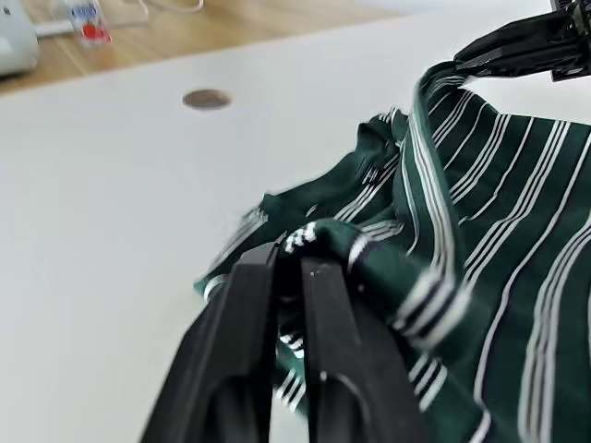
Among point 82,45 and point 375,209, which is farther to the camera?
point 82,45

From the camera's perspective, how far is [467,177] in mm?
213

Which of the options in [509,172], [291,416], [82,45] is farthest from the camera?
[82,45]

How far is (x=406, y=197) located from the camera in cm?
18.5

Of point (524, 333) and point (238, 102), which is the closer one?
point (524, 333)

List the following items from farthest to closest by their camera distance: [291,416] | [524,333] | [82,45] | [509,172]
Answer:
1. [82,45]
2. [509,172]
3. [524,333]
4. [291,416]

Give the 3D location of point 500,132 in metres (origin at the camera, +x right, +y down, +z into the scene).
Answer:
(0.171, -0.088, 0.237)

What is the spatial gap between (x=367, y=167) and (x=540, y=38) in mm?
149

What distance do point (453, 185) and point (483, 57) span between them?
0.345 ft

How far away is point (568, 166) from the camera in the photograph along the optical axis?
21.0 cm

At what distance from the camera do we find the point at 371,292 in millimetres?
69

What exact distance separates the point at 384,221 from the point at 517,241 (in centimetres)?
8.3

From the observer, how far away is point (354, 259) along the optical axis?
72 millimetres

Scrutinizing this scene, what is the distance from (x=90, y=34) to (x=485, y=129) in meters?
0.486

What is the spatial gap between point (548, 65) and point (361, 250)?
24.0 centimetres

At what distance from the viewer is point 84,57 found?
0.348m

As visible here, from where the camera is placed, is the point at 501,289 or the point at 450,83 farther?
the point at 450,83

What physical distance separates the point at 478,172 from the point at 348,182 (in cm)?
10.7

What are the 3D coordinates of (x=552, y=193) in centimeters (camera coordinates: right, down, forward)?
(18.4, -3.1, 20.1)

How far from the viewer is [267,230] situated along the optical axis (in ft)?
0.545

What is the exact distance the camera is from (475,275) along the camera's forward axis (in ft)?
0.524

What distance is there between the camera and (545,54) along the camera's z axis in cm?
19.0

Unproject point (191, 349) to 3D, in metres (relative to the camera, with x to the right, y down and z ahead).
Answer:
(-0.022, 0.023, 0.057)
